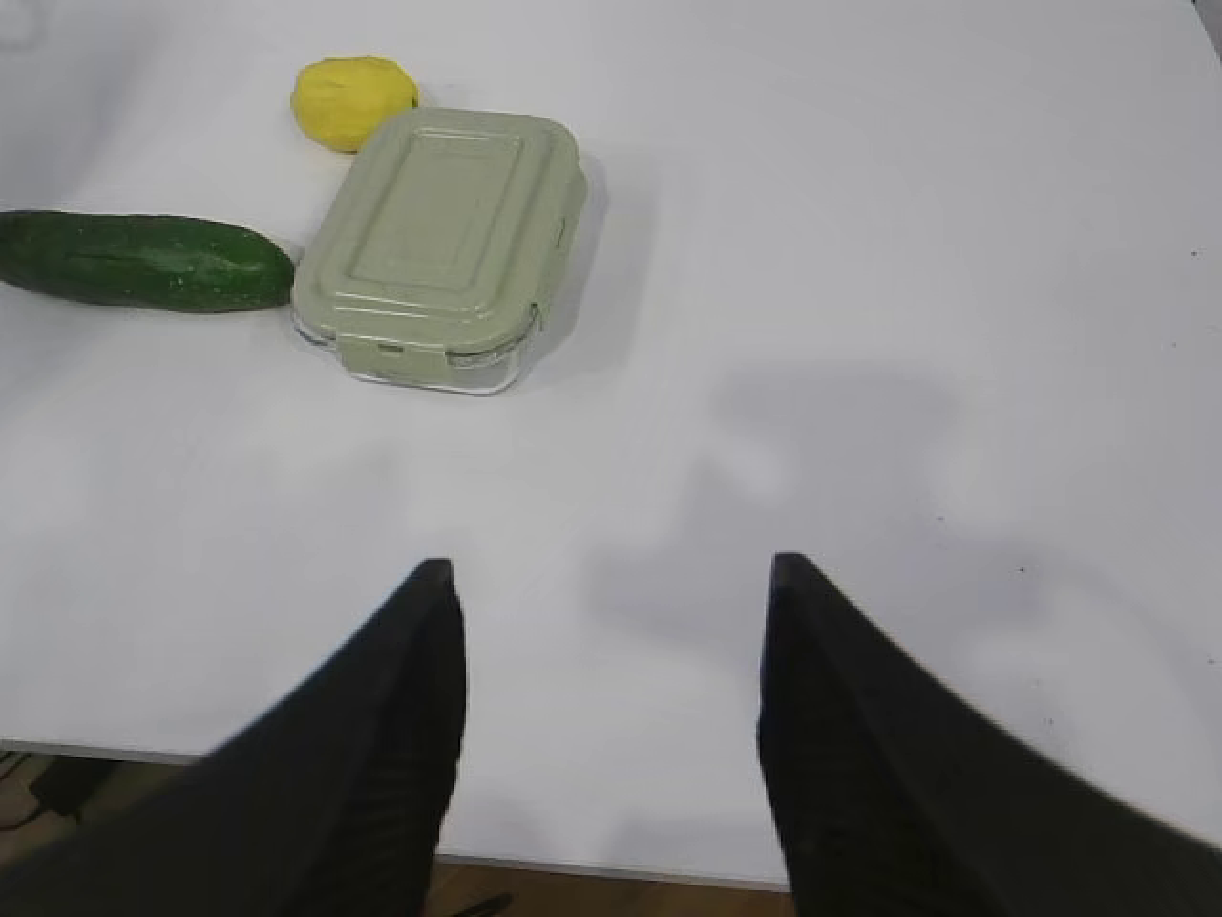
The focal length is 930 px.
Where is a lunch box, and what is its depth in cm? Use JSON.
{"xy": [440, 249], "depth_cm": 40.3}
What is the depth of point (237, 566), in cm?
38.6
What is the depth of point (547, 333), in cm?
44.9
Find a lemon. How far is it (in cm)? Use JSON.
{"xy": [354, 102], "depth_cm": 49.6}
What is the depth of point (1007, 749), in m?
0.077
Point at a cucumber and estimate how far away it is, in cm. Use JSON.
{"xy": [144, 260], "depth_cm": 43.5}
